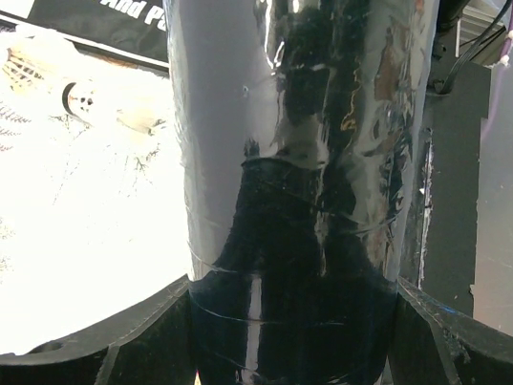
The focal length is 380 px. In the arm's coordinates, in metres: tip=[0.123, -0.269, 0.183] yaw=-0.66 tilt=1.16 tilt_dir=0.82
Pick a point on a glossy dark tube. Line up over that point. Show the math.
Glossy dark tube: at (300, 93)
Going straight down, the gripper lands at: (294, 278)
Offset right in the image ≈ -0.016 m
Offset up in the image ≈ 0.023 m
Image right, in the arm's axes = (cos(yaw), sin(yaw)) = (cos(-0.66), sin(-0.66)) = (0.790, -0.613)
Image up, in the arm's axes = (-sin(yaw), cos(yaw)) = (0.613, 0.790)
Move = offset right × image right + offset up × image up = -0.016 × (0.790, -0.613) + 0.023 × (0.613, 0.790) = (0.001, 0.028) m
Goal = tip + move = (0.123, -0.269) + (0.001, 0.028) = (0.124, -0.241) m
Length of the move = √(0.001² + 0.028²) = 0.028 m
Lined up already (within 0.02 m)? 0.028 ≥ 0.02, so no
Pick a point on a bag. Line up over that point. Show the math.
Bag: at (121, 29)
Going straight down, the gripper lands at: (294, 278)
Offset right in the image ≈ -0.125 m
Offset up in the image ≈ 0.228 m
Image right, in the arm's axes = (cos(yaw), sin(yaw)) = (cos(-0.66), sin(-0.66)) = (0.790, -0.613)
Image up, in the arm's axes = (-sin(yaw), cos(yaw)) = (0.613, 0.790)
Move = offset right × image right + offset up × image up = -0.125 × (0.790, -0.613) + 0.228 × (0.613, 0.790) = (0.041, 0.257) m
Goal = tip + move = (0.123, -0.269) + (0.041, 0.257) = (0.164, -0.012) m
Length of the move = √(0.041² + 0.257²) = 0.260 m
Lined up already (within 0.02 m)? 0.260 ≥ 0.02, so no
